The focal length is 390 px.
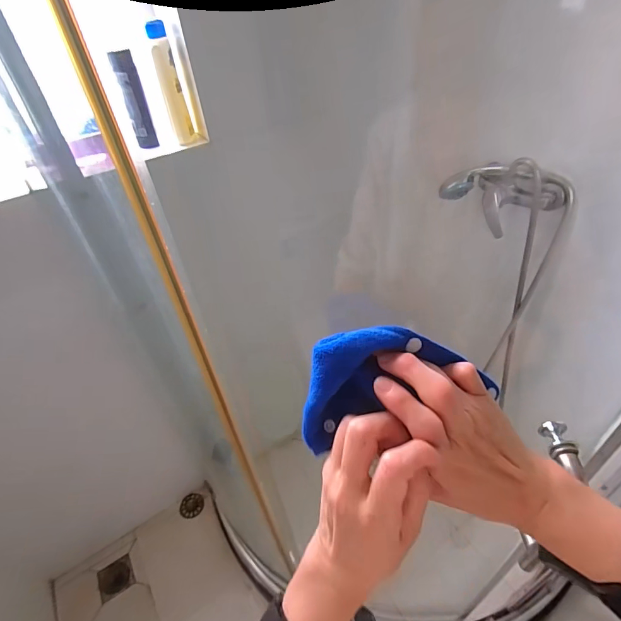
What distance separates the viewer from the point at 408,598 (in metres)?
1.108

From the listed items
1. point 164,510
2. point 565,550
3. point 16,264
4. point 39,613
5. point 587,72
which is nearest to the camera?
point 565,550

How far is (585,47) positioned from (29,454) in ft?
4.961

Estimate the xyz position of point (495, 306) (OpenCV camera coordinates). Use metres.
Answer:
(0.457, -0.010, 0.955)

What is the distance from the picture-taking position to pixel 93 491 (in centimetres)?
112.8

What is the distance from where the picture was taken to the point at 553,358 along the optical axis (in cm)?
99.7

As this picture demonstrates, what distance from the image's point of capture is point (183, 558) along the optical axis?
1.212 metres

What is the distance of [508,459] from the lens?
270 mm

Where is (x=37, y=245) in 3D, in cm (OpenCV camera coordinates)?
(-65.8, -15.8, 93.3)

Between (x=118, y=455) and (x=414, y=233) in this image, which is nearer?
(x=414, y=233)

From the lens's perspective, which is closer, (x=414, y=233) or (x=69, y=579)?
(x=414, y=233)

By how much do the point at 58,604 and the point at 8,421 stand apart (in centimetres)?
64.5

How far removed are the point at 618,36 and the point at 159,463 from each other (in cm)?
156.9

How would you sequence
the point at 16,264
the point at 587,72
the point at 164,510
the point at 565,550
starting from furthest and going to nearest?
the point at 164,510 > the point at 16,264 > the point at 587,72 > the point at 565,550

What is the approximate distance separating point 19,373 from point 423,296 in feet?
3.228

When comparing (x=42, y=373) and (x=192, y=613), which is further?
(x=192, y=613)

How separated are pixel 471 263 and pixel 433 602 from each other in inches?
37.70

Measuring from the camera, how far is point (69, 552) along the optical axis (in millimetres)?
1116

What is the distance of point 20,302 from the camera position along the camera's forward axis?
0.918 metres

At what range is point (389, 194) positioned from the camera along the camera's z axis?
0.945 meters

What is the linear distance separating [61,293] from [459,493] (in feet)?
3.538

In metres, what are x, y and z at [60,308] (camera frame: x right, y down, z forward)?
(-0.659, -0.006, 1.019)

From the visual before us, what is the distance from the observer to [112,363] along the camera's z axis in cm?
113.4
